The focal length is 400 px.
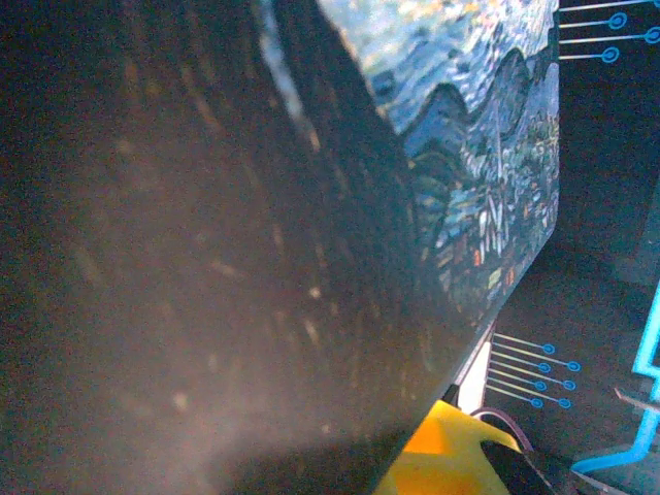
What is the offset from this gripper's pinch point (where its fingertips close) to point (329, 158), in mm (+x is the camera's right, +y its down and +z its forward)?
(-1, -45, -45)

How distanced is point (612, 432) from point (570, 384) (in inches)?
3.63

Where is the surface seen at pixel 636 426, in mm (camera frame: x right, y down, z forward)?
(463, 271, 600)

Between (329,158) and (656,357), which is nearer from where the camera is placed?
(329,158)

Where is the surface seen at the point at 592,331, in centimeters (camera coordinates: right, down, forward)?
(39.4, 12.7, 59.6)

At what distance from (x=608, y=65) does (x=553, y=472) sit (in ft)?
1.55

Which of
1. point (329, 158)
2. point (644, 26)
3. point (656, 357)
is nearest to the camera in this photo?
point (329, 158)

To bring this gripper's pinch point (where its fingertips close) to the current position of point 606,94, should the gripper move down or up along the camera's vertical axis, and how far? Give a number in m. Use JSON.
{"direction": "up", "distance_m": 0.228}

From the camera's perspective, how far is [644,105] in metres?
0.49

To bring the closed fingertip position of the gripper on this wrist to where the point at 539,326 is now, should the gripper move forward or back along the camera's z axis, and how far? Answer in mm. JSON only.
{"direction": "forward", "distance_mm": 544}

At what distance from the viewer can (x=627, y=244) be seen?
539mm

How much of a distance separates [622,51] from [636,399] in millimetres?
482

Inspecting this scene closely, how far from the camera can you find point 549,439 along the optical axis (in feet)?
2.24

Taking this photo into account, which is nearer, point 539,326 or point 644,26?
point 644,26

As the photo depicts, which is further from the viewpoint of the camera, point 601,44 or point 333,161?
point 601,44

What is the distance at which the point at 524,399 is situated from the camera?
687mm

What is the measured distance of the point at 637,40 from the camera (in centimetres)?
47.4

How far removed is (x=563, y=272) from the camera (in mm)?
595

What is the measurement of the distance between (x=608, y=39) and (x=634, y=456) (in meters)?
0.60

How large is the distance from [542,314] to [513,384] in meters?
0.15

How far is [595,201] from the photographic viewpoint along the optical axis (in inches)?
21.46

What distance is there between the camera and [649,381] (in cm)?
56.8

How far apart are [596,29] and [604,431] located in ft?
1.93

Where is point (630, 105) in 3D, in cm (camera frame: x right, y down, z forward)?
(37.4, -17.6, 49.4)

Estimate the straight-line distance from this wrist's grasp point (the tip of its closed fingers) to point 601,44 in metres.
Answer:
0.59

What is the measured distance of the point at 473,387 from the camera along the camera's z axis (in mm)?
630

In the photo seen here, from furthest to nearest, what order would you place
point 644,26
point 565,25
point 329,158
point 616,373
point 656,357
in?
point 616,373
point 656,357
point 565,25
point 644,26
point 329,158
